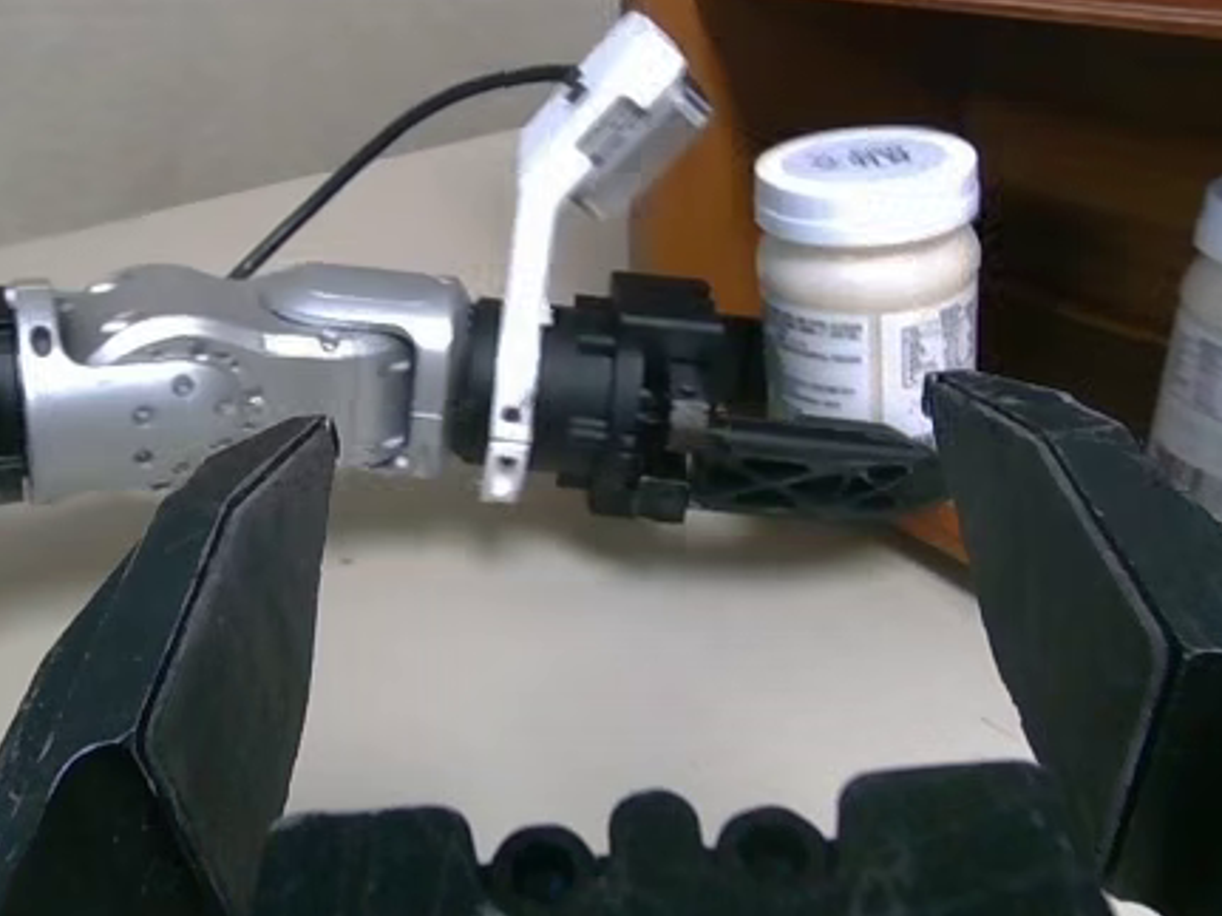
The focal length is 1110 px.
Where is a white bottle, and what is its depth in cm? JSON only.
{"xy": [866, 211], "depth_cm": 26.5}
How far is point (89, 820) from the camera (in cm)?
6.6
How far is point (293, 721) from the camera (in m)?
0.092
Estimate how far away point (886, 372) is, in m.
0.277
